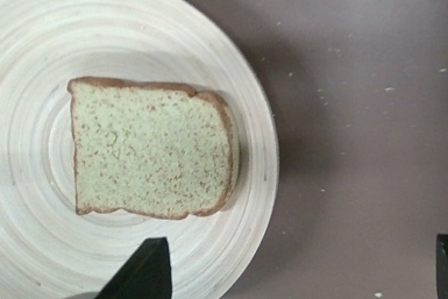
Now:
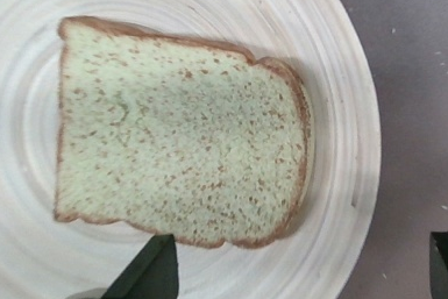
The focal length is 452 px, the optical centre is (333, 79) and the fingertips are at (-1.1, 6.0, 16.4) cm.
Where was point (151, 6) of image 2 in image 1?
[126, 65]
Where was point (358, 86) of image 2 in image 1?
[258, 104]
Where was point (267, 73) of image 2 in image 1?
[201, 102]
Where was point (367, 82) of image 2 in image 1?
[262, 101]
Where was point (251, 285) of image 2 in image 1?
[210, 242]
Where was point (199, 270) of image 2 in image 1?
[176, 237]
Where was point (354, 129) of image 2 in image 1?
[258, 134]
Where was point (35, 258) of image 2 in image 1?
[64, 243]
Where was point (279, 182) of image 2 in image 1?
[217, 170]
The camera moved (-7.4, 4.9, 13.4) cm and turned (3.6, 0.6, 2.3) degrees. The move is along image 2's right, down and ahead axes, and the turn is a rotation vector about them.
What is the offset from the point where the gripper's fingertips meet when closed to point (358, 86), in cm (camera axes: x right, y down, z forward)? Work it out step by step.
Match in image 1: (258, 104)
Lens distortion: small
With the camera's turn undone = (258, 104) rotated by (-3.6, -0.6, -2.3) degrees = (254, 136)
Disparity in x = 254 - 358 = -104 px
Pixels from centre = 254 - 333 = -79 px
Depth = (focal length * move right - pixels from centre * move ahead) / disparity = (452 * (-7.4) - (-79) * 13.4) / (-104) = (-3344.8 - (-1058.6)) / (-104) = -2286.2 / (-104) = 22.0 cm
Right of the camera = (x - centre x) * depth / focal length = (358 - 333) * 22.0 / 452 = 1.2 cm
Down from the camera = (y - centre y) * depth / focal length = (86 - 79) * 22.0 / 452 = 0.3 cm
Offset = (right, down, depth) - fingertips = (1.2, 0.3, 22.0) - (-1.1, 6.0, 16.4) = (2.3, -5.7, 5.6) cm
Would the fingertips close on that exact spot? no
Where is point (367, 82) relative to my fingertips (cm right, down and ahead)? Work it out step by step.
Match in image 1: (262, 101)
Lens distortion: small
With the camera's turn undone = (262, 101) rotated by (-3.6, -0.6, -2.3) degrees = (258, 133)
Disparity in x = 258 - 367 = -109 px
Pixels from centre = 258 - 333 = -75 px
Depth = (focal length * move right - pixels from centre * move ahead) / disparity = (452 * (-7.4) - (-75) * 13.4) / (-109) = (-3344.8 - (-1005)) / (-109) = -2339.8 / (-109) = 21.5 cm
Right of the camera = (x - centre x) * depth / focal length = (367 - 333) * 21.5 / 452 = 1.6 cm
Down from the camera = (y - centre y) * depth / focal length = (82 - 79) * 21.5 / 452 = 0.1 cm
Offset = (right, down, depth) - fingertips = (1.6, 0.1, 21.5) - (-1.1, 6.0, 16.4) = (2.7, -5.9, 5.1) cm
Would the fingertips close on that exact spot? no
